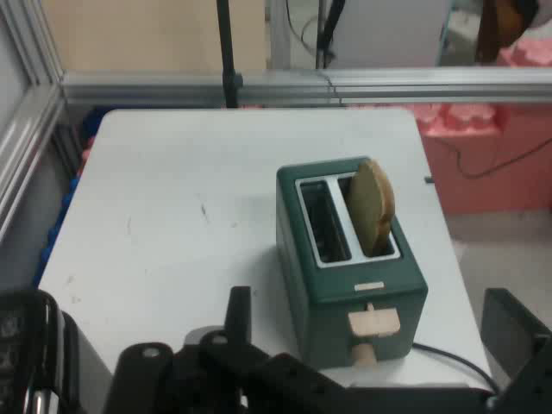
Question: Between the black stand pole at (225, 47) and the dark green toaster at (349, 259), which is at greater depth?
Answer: The black stand pole.

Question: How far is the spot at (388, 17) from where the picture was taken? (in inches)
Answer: ~51.7 inches.

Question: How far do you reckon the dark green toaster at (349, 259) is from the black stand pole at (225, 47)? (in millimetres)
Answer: ~622 millimetres.

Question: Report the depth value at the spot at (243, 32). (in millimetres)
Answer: ~1161 millimetres.

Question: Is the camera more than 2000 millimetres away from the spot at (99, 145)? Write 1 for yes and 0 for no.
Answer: 0

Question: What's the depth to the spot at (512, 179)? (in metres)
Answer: ~1.576 metres.

